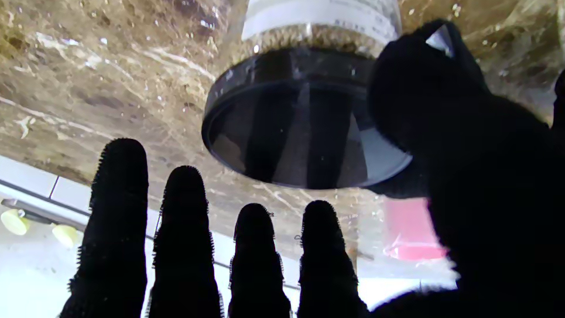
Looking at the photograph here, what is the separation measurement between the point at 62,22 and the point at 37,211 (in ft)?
1.572

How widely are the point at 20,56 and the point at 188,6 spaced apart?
0.162 meters

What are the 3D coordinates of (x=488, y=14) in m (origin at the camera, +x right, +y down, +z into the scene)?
(0.111, -0.078, 0.177)

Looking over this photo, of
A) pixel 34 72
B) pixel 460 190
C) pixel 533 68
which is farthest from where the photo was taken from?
pixel 34 72

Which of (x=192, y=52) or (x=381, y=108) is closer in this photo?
(x=381, y=108)

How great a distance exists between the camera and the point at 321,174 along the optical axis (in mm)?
140

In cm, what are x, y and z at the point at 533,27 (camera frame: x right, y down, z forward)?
(13.7, -7.2, 18.1)

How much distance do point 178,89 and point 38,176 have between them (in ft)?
1.486

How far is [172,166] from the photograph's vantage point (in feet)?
1.321

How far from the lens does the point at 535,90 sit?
8.85 inches

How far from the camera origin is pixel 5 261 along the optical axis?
0.484 meters

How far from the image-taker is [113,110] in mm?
297

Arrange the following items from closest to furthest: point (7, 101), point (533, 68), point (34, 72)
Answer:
point (533, 68)
point (34, 72)
point (7, 101)

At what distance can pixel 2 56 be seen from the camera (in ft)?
0.787

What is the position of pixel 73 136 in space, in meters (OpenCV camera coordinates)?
(-0.244, -0.027, 0.357)

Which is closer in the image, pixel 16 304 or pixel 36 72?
pixel 36 72

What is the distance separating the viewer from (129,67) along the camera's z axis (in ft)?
0.784

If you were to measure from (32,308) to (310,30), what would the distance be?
25.14 inches

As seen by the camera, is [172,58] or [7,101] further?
[7,101]

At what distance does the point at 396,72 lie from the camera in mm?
78

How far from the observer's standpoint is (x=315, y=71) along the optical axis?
99mm

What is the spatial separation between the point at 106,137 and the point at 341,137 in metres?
0.322

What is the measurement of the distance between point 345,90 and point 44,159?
48.1 cm
